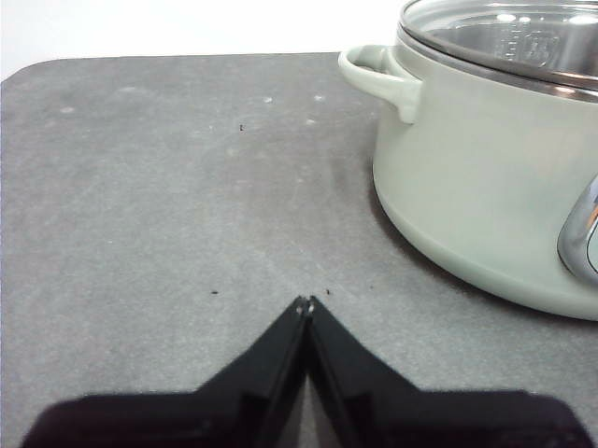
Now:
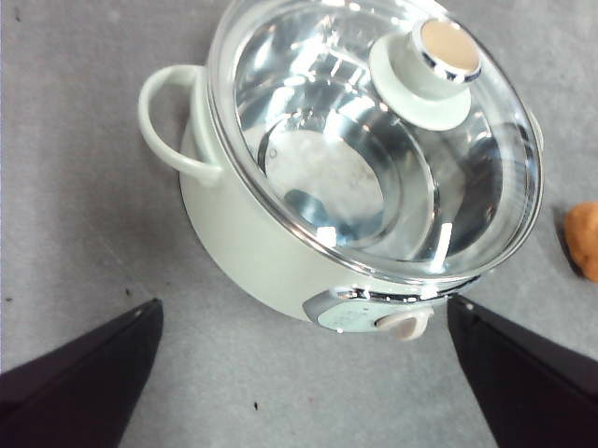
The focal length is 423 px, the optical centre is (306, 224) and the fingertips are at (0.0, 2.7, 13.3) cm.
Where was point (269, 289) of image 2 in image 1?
[496, 241]
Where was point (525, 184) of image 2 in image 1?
out of view
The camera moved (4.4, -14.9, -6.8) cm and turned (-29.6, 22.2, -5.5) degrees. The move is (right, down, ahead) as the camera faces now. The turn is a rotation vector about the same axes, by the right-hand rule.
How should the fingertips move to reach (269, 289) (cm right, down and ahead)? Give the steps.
Same point in image 1: (496, 241)
Lens distortion: small
Without the rotation = (496, 241) rotated by (29.6, -22.2, 5.5) degrees = (336, 24)
Disparity in y = 24 - 289 = -265 px
Pixels from centre = 24 - 224 = -200 px
Depth = (focal length * move down - pixels from centre * move ahead) / disparity = (423 * (-14.9) - (-200) * (-6.8)) / (-265) = (-6302.7 - 1360) / (-265) = -7662.7 / (-265) = 28.9 cm
Right of the camera = (x - centre x) * depth / focal length = (269 - 306) * 28.9 / 423 = -2.5 cm
Down from the camera = (y - centre y) * depth / focal length = (289 - 224) * 28.9 / 423 = 4.4 cm
Offset = (right, down, depth) - fingertips = (-2.5, 4.4, 28.9) - (0.0, 2.7, 13.3) = (-2.5, 1.7, 15.6) cm
Between the fingers? no
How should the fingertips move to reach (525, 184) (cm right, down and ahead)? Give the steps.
Same point in image 1: out of view, so can't triangulate
Depth ≈ 29.9 cm
Right of the camera = (x - centre x) * depth / focal length = (525 - 306) * 29.9 / 423 = 15.5 cm
Down from the camera = (y - centre y) * depth / focal length = (184 - 224) * 29.9 / 423 = -2.8 cm
Offset = (right, down, depth) - fingertips = (15.5, -2.8, 29.9) - (0.0, 2.7, 13.3) = (15.5, -5.5, 16.6) cm
Between the fingers? no
